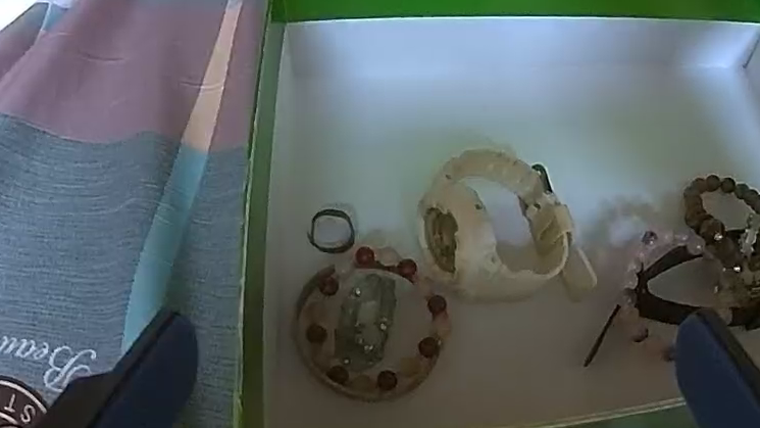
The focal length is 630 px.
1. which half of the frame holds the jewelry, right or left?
Right
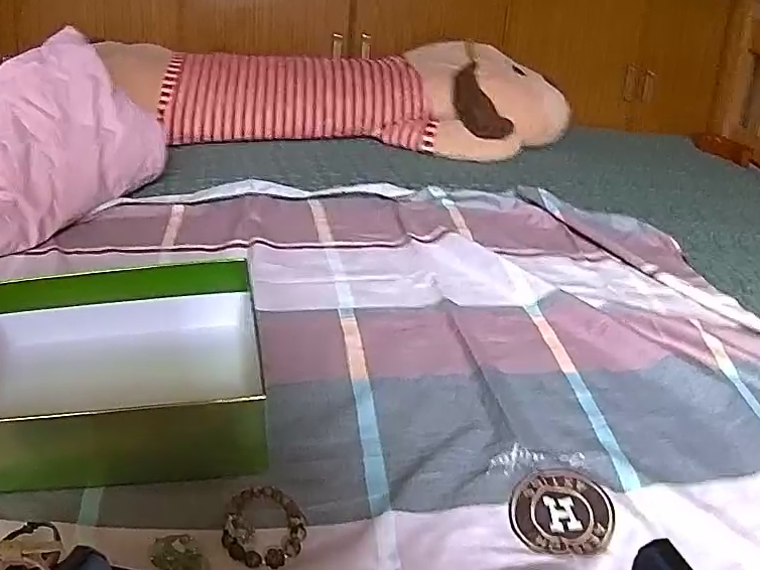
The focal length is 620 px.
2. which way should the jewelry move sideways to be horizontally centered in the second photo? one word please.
Right
